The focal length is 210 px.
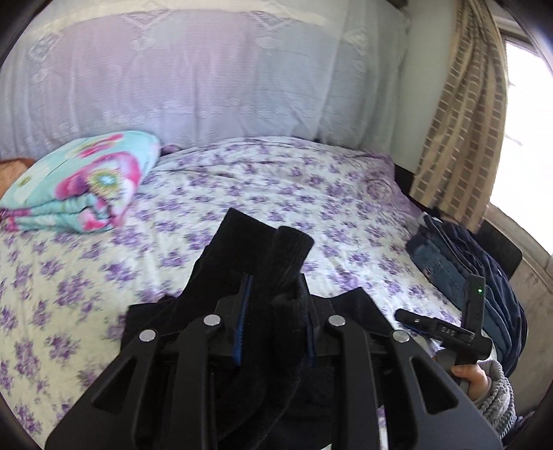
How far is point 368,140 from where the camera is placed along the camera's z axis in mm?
875

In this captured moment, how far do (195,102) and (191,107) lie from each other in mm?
23

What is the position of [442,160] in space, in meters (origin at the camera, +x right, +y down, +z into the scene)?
(0.611, -0.243, 0.555)

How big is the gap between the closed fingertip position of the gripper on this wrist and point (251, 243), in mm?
34

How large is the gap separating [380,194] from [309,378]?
755mm

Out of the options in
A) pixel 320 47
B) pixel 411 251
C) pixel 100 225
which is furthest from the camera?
pixel 320 47

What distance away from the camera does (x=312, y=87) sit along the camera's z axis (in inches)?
25.39

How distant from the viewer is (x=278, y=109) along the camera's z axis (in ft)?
2.194

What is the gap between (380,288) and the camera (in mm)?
371

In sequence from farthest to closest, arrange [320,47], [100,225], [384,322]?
[320,47] > [100,225] > [384,322]

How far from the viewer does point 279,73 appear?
599 mm

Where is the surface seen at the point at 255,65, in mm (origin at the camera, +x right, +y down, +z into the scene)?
(-62, -558, 573)

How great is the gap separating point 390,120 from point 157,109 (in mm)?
1013

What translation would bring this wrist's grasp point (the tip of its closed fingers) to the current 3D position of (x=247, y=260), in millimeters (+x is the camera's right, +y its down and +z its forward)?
(-18, -13, 13)

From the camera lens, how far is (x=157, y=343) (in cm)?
6.0

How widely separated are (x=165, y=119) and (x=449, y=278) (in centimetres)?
95.7

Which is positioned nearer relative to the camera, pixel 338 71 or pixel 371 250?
pixel 371 250

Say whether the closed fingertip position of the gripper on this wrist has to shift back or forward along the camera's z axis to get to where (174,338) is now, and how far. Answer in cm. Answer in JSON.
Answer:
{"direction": "back", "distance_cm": 6.0}

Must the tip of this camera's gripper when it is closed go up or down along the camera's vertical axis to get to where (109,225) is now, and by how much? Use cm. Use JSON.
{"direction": "up", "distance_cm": 4.0}

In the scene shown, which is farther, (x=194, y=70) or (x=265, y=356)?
(x=194, y=70)

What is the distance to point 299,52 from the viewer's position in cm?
56.9

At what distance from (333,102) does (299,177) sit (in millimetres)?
344

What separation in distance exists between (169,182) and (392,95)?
3.448ft

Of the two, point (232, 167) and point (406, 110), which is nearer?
point (232, 167)

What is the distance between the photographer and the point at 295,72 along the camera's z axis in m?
0.607

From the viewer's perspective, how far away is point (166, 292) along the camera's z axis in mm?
275

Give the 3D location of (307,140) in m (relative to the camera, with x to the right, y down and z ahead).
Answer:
(0.132, -0.339, 0.773)
